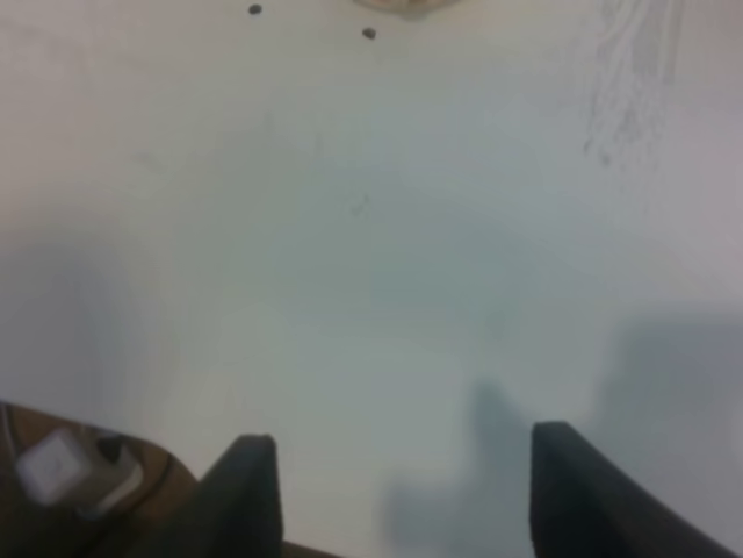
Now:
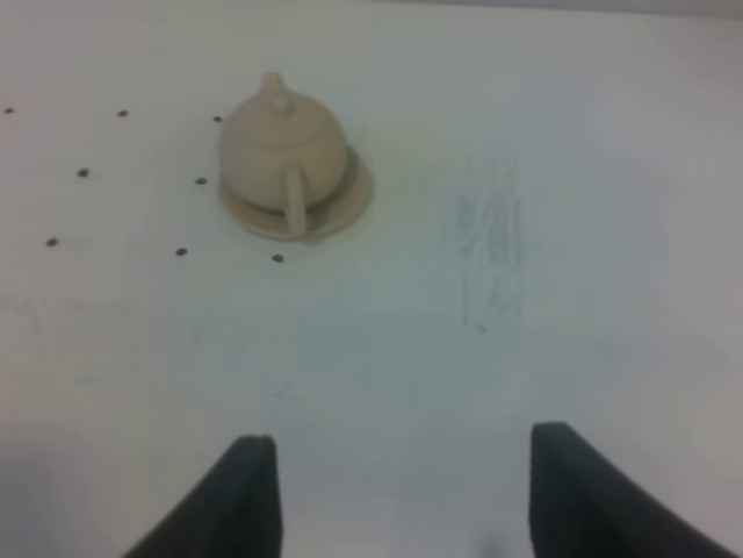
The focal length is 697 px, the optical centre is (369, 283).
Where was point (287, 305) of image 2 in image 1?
[374, 97]
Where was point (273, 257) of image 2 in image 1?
[364, 31]
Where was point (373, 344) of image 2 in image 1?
[471, 161]
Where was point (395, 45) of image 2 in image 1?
out of view
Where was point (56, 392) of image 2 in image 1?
[109, 169]
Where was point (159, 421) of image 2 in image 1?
[221, 220]
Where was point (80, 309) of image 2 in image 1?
[136, 71]
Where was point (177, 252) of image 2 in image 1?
[249, 9]
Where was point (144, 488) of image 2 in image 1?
[203, 293]
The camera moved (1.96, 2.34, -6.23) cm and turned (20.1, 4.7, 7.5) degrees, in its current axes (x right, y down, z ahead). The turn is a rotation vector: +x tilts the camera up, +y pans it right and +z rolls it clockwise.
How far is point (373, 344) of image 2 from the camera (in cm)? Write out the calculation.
Same point in image 1: (471, 161)
Lens distortion: small
With the camera's turn undone = (471, 161) rotated by (-20.1, -4.7, -7.5) degrees = (412, 399)
Disparity in y = 399 - 344 = 55 px
Pixels from centre = 399 - 283 = 116 px
Depth = (focal length * move down - pixels from centre * move ahead) / disparity = (697 * 2.34 - 116 * (-6.23)) / 55 = (1630.98 - (-722.68)) / 55 = 2353.66 / 55 = 42.8 cm
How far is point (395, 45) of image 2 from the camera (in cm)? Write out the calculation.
Same point in image 1: out of view, so can't triangulate
Depth ≈ 63.7 cm
